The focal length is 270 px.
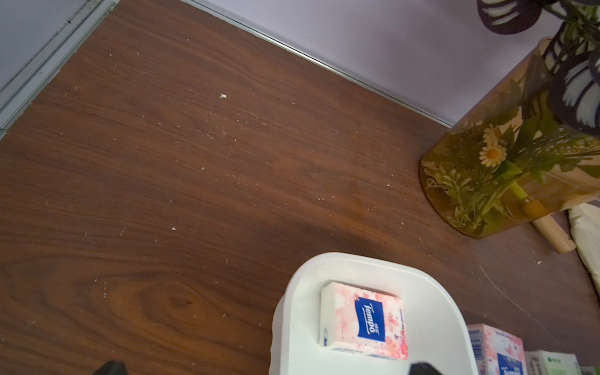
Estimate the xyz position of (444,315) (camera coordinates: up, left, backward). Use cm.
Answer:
(-10.7, -12.7, -24.4)

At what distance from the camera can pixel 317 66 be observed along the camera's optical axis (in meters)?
0.455

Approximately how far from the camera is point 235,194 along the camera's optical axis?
282 mm

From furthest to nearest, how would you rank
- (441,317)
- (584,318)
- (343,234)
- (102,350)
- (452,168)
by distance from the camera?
(584,318) → (452,168) → (343,234) → (441,317) → (102,350)

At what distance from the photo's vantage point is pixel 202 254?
9.36 inches

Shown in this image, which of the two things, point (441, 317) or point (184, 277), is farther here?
point (441, 317)

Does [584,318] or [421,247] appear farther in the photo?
[584,318]

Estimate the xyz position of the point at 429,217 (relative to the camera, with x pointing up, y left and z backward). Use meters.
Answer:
(-0.040, -0.175, -0.386)

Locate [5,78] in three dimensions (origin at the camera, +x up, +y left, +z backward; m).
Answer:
(0.113, 0.326, -0.281)

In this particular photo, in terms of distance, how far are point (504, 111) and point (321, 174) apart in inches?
8.06

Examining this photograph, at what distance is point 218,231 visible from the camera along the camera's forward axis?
0.255 meters

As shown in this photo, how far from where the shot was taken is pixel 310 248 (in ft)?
0.941

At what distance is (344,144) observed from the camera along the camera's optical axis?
1.278 ft

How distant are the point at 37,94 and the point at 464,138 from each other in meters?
0.483

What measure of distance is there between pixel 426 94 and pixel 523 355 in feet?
1.235

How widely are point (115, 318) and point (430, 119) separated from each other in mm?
525

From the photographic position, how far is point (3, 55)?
27.9 centimetres

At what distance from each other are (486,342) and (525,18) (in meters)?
0.272

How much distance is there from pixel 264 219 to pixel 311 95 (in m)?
0.212

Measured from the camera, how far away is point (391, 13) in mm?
425

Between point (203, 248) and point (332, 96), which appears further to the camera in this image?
point (332, 96)

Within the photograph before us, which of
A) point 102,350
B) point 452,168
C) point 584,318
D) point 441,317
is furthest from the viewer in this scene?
point 584,318

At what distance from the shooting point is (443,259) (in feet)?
1.172
